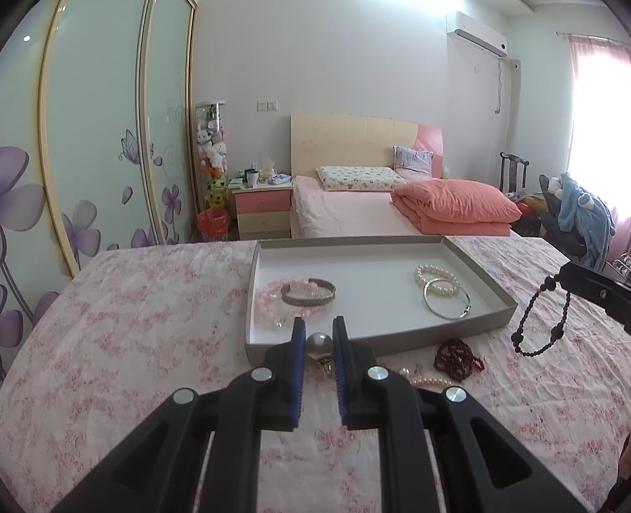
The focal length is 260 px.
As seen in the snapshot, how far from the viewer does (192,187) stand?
201.7cm

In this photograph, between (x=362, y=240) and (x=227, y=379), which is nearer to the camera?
(x=227, y=379)

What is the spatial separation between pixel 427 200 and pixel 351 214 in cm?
43.4

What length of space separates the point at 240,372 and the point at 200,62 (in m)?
2.412

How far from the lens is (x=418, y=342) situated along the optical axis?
0.770 ft

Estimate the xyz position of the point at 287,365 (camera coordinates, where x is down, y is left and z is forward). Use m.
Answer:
(0.038, 0.010, 0.084)

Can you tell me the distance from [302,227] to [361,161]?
111.8 centimetres

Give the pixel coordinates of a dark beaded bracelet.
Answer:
(538, 320)

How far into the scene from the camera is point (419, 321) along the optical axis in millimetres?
280

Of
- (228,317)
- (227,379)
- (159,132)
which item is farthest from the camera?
(159,132)

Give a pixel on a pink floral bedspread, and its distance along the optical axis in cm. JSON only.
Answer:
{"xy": [133, 324], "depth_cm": 25.4}

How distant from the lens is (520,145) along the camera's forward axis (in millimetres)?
2062

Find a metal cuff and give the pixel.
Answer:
(308, 294)

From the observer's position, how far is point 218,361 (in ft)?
0.740

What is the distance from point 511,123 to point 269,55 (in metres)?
2.807

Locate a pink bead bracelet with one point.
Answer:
[270,301]

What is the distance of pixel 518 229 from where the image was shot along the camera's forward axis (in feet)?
5.755

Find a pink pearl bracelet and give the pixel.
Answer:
(432,381)

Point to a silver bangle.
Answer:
[446, 303]

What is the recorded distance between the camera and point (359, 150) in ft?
6.933

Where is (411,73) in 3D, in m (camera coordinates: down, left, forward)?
(-1.745, -0.901, 1.851)

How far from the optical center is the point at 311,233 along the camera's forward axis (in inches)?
49.22

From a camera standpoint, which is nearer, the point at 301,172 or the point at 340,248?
the point at 340,248
